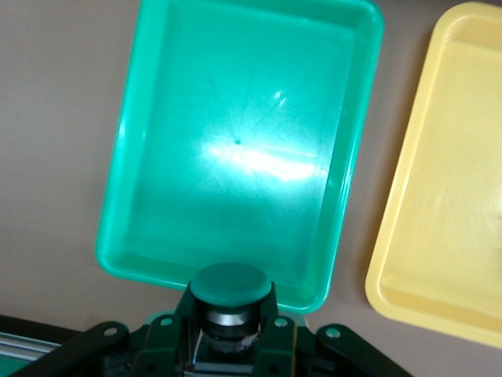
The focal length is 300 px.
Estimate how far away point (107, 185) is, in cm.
32.0
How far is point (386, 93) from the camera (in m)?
0.334
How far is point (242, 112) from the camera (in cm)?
33.7
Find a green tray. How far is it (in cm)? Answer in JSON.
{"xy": [246, 96], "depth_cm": 33.7}
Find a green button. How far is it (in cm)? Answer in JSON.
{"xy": [225, 284], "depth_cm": 14.3}
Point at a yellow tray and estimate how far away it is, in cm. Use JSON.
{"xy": [434, 278], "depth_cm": 34.0}
